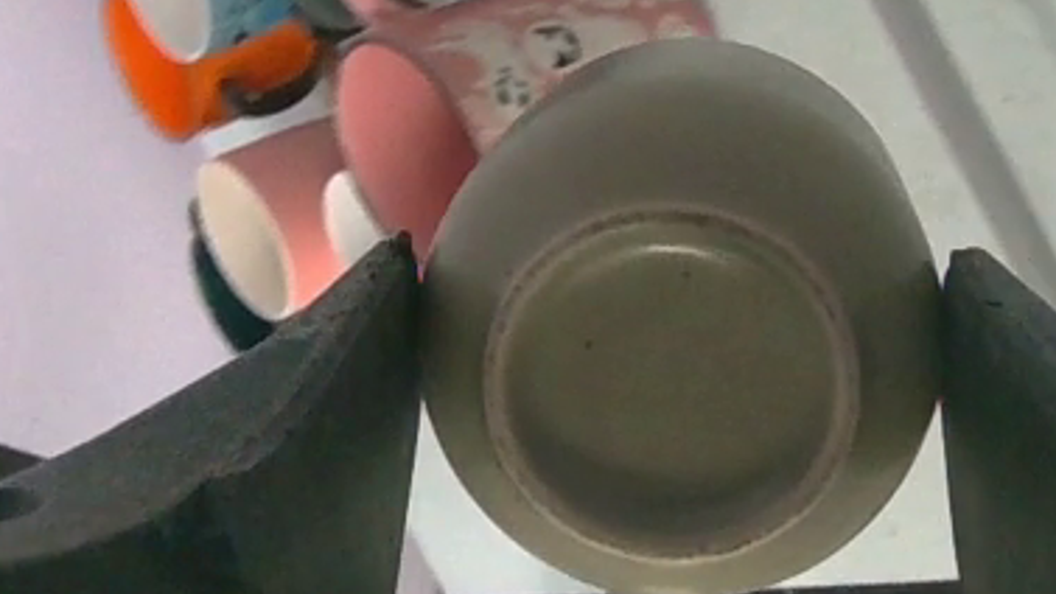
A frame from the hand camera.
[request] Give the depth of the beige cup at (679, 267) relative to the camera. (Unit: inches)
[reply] Approximately 4.8 inches.
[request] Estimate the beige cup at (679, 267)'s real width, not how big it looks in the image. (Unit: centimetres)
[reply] I'd estimate 5.7 centimetres.
